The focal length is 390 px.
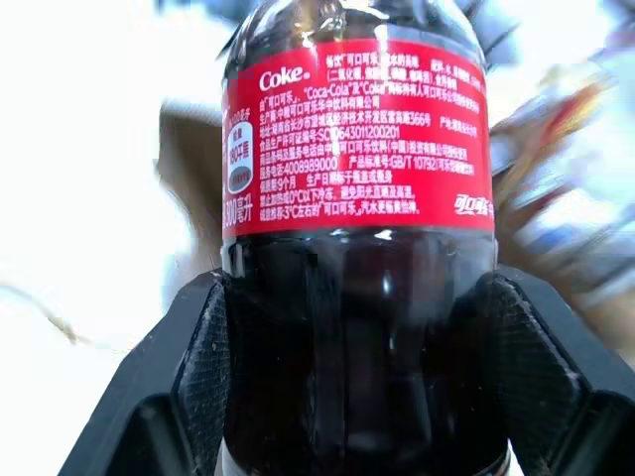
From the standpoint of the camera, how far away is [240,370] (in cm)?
8.0

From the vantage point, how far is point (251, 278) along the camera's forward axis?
7.7 centimetres

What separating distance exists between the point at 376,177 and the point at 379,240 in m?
0.01

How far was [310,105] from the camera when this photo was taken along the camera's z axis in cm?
7.2

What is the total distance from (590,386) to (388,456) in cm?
3.5

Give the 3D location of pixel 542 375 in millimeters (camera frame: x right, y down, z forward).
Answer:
(38, 23, 65)

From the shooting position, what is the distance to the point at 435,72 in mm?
75

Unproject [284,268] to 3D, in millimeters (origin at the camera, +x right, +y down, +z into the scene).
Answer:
(-6, 5, 73)

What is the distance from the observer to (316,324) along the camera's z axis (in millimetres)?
72

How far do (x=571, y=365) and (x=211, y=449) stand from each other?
6.3cm

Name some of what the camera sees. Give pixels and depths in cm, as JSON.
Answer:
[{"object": "bottle", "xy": [357, 149], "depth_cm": 7.1}]

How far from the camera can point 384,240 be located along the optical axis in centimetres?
7.0

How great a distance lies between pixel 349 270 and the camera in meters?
0.07

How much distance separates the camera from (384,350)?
0.235 ft
